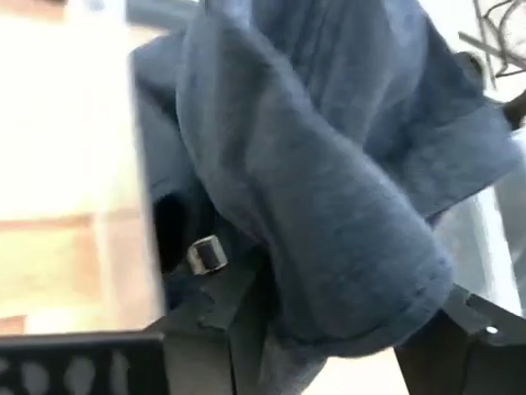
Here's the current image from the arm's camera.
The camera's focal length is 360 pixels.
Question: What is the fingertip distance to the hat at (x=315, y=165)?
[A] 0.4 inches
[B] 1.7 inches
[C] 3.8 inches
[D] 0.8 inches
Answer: [B]

